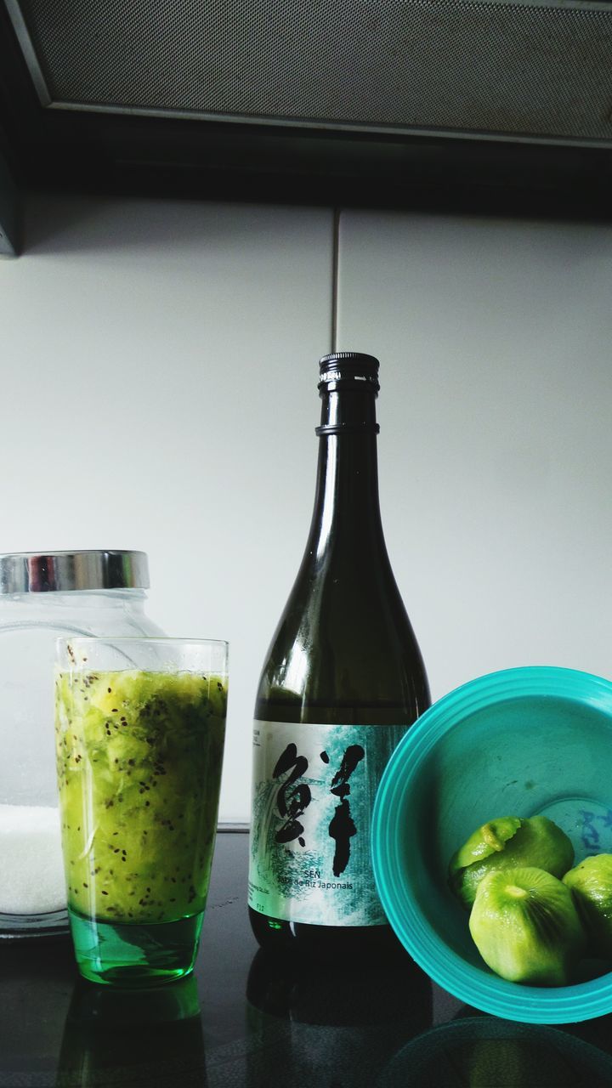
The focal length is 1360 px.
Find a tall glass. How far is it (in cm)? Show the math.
Pixel: (138, 797)
Edges: (134, 983), (144, 637)
Size in pixels = √((144 − 134)² + (983 − 637)²) = 346 px
Actual size ≈ 14.8 cm
Depth = focal length × actual size / size in pixels = 1360 × 14.8 / 346 = 58.2 cm
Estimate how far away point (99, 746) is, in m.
0.575
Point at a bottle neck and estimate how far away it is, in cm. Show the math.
Pixel: (347, 474)
Edges: (344, 552), (353, 385)
Size in pixels = √((353 − 344)² + (552 − 385)²) = 167 px
Actual size ≈ 8.6 cm
Depth = focal length × actual size / size in pixels = 1360 × 8.6 / 167 = 70.0 cm
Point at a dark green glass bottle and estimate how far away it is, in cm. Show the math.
Pixel: (331, 699)
Edges: (309, 952), (361, 356)
Size in pixels = √((361 − 309)² + (952 − 356)²) = 598 px
Actual size ≈ 29.6 cm
Depth = focal length × actual size / size in pixels = 1360 × 29.6 / 598 = 67.3 cm
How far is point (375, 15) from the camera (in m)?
0.746
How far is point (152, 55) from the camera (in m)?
0.794
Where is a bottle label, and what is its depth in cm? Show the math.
Pixel: (316, 822)
Edges: (309, 921), (322, 726)
Size in pixels = √((322 − 309)² + (921 − 726)²) = 195 px
Actual size ≈ 9.0 cm
Depth = focal length × actual size / size in pixels = 1360 × 9.0 / 195 = 62.8 cm
